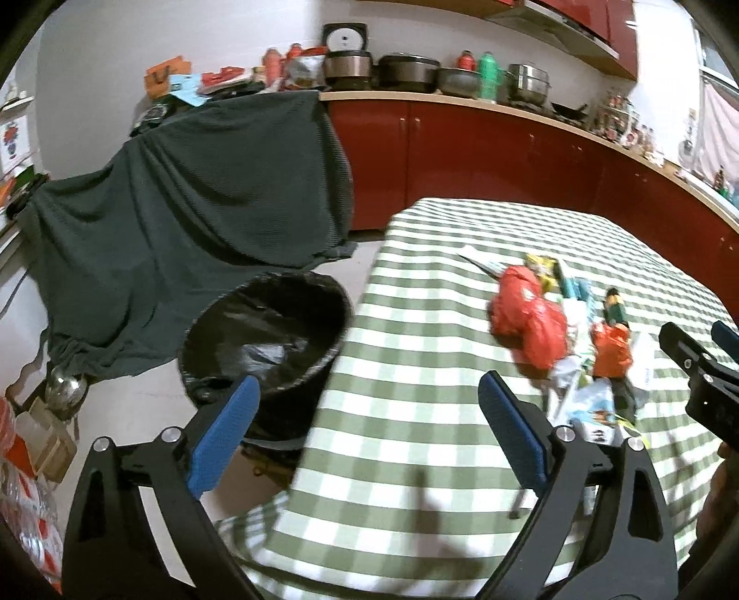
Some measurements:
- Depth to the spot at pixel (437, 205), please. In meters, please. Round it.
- 0.48 m
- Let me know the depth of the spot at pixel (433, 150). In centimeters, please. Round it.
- 120 cm
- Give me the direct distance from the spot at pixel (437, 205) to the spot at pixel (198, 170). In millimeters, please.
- 1136 mm
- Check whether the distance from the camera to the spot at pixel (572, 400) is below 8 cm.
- no
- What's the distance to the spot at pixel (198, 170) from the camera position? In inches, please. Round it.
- 41 in
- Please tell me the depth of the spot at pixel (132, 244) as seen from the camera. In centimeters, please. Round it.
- 98 cm
